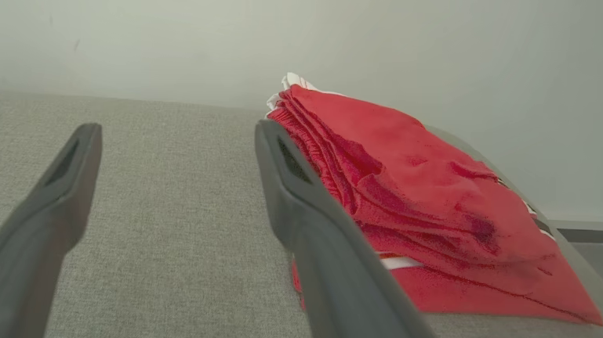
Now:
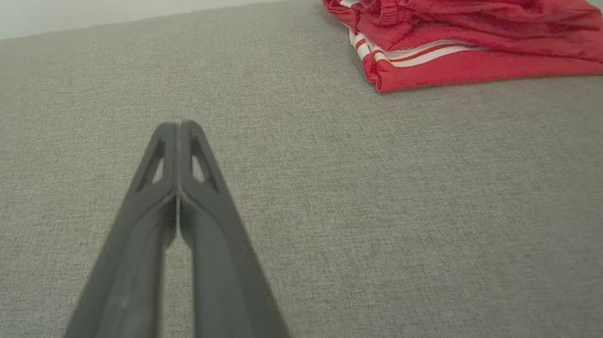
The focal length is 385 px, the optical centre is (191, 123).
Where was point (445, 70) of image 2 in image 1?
hidden
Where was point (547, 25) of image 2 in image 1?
[500, 263]
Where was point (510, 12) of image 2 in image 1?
[462, 244]
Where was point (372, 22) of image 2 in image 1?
hidden
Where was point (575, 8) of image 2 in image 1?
[532, 254]
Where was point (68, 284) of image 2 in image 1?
out of view
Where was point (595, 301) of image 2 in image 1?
out of view
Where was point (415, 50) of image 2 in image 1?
hidden
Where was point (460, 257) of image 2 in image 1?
out of view
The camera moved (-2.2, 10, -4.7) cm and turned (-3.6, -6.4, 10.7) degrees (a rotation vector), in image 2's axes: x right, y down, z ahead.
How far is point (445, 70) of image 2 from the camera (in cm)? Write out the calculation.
Match in image 1: hidden, so can't triangulate
Depth ≈ 26.7 cm
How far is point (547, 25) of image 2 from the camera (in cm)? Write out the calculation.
Match in image 1: (500, 263)
Lens distortion: too large to triangulate
Depth ≈ 25.7 cm
